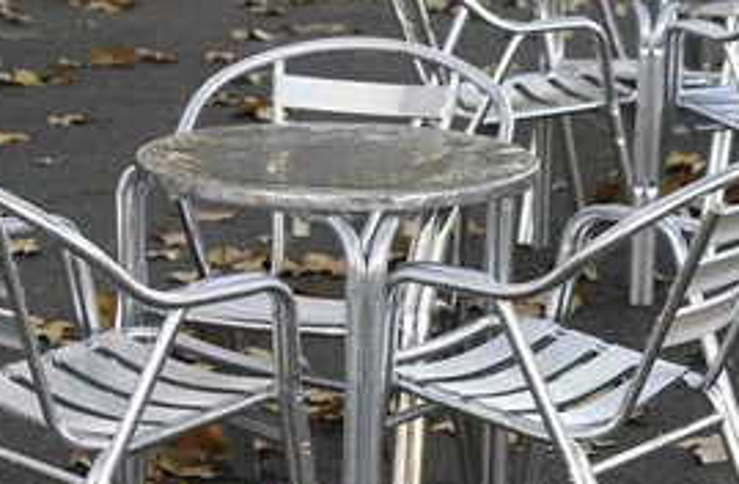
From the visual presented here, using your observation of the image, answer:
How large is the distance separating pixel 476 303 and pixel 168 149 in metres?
1.02

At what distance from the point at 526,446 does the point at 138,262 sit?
837 mm

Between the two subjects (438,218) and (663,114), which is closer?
(438,218)

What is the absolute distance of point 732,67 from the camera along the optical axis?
7.17 meters

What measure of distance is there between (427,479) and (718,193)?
4.81 feet

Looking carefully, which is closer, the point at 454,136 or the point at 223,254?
the point at 454,136

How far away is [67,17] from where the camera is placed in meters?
11.9

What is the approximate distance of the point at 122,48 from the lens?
10.9 meters

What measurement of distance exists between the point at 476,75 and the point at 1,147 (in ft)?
12.3

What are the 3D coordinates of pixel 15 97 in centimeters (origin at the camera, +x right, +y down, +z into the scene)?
(-131, -53, 1007)

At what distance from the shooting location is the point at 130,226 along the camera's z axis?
4971mm

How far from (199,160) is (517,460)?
52.7 inches

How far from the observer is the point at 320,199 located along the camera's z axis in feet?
15.1

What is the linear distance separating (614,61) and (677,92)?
557mm

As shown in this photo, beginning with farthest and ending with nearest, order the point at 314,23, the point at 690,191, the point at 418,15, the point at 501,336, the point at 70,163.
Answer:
the point at 314,23
the point at 70,163
the point at 418,15
the point at 501,336
the point at 690,191

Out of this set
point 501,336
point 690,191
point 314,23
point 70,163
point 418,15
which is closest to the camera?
point 690,191

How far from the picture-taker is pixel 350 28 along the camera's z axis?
11.9 metres

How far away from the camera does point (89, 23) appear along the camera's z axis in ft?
38.7

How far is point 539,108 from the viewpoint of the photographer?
7.30m

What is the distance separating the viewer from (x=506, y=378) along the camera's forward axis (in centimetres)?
485

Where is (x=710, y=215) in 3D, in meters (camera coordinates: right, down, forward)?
(0.54, -0.04, 4.36)

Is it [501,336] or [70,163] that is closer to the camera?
[501,336]

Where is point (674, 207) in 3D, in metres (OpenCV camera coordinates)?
(0.48, -0.05, 4.31)
